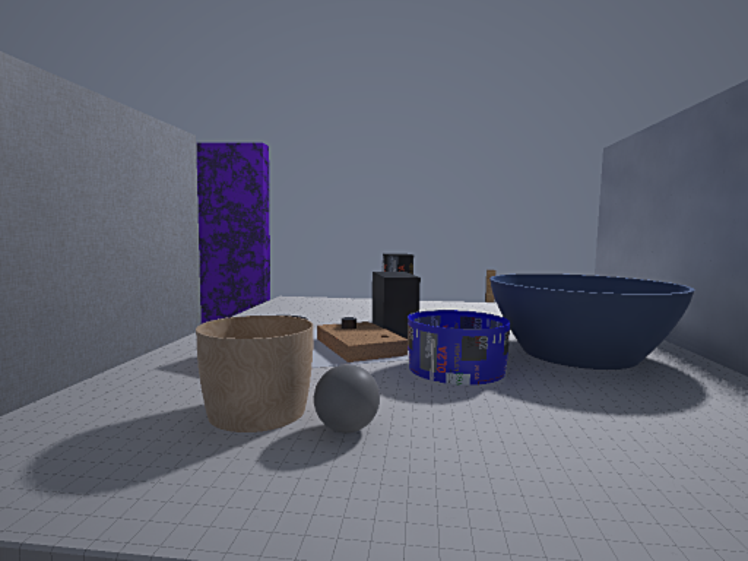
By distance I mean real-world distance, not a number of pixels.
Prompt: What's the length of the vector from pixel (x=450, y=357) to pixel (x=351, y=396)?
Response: 0.18 meters

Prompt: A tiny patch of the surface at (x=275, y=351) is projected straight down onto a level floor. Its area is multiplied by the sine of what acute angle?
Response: 1 deg

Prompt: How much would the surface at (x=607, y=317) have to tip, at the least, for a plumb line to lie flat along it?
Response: 22 deg

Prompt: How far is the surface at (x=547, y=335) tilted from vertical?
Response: 30 deg

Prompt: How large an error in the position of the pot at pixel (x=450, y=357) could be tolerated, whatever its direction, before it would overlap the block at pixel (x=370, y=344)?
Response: 0.02 meters

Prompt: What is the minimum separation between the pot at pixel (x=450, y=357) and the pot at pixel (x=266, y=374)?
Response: 0.14 meters

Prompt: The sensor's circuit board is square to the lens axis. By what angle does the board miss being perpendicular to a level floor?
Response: 6 deg

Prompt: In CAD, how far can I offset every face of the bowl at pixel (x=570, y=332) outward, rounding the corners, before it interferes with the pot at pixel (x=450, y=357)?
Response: 0.03 meters

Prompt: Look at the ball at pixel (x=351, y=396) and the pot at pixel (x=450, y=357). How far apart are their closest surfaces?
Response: 0.13 meters

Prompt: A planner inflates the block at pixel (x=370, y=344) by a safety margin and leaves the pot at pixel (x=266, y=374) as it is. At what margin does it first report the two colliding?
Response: 0.13 meters

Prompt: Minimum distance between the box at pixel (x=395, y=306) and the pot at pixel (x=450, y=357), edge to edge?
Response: 0.10 meters

